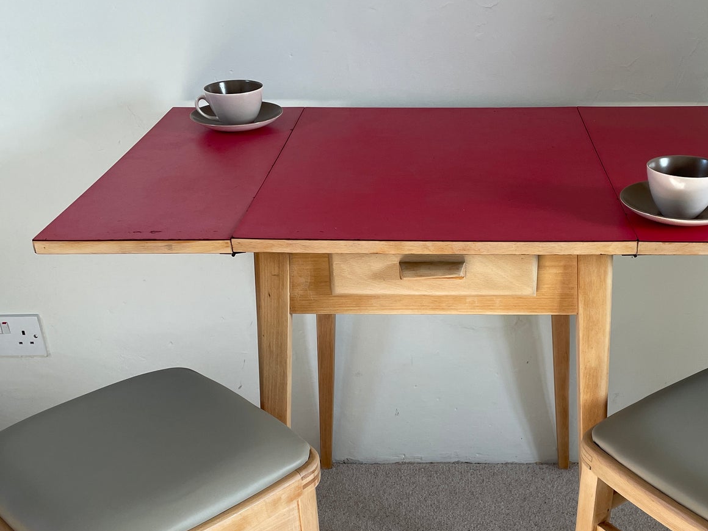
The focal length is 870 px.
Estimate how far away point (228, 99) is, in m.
1.479
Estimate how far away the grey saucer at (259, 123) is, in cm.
150.9
